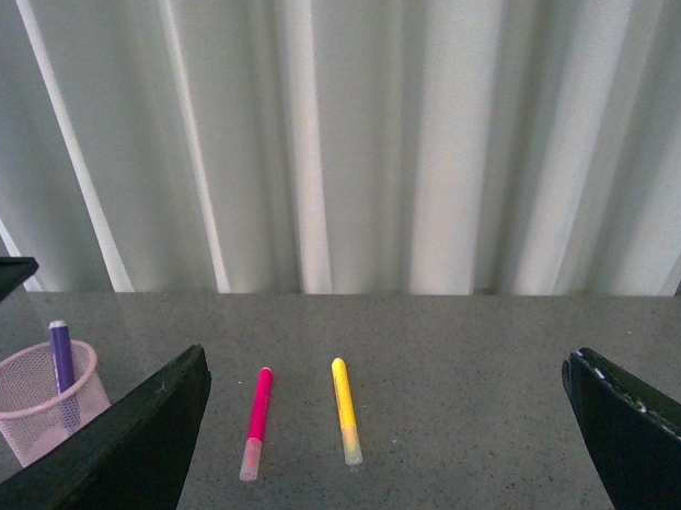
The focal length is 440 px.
I want to know how far the spot at pixel 484,206 is from the camera. Use inches. Answer: 22.5
How much distance separates the camera from the spot at pixel 645,147 in inches? Answer: 22.0
The spot at pixel 117,240 vs the spot at pixel 247,401: is the first one nearer the camera? Answer: Nope
How far off is the spot at pixel 304,146 from whoever took this picture in inches? Answer: 21.2
Report the depth value at the spot at pixel 381,136. Use inches. Answer: 22.1
Give the depth of the spot at pixel 638,373 relative to the camera. Use inches. Answer: 19.1
